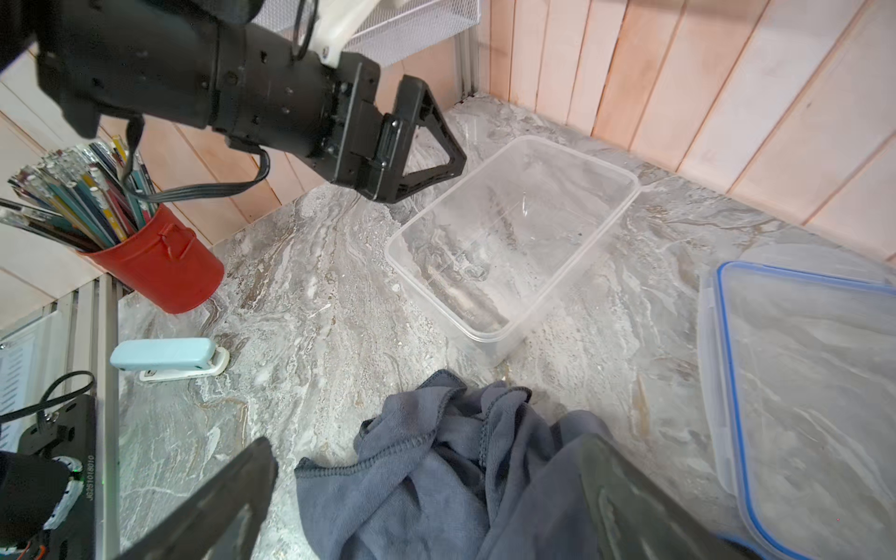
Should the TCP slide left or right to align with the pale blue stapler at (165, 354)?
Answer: Left.
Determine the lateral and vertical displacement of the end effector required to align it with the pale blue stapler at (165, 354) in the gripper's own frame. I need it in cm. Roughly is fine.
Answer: Left: 28 centimeters / down: 13 centimeters.
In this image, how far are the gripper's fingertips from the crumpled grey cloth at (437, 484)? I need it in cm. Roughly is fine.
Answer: About 15 centimeters.
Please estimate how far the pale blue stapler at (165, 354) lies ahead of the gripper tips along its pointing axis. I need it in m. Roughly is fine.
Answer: About 0.20 meters.
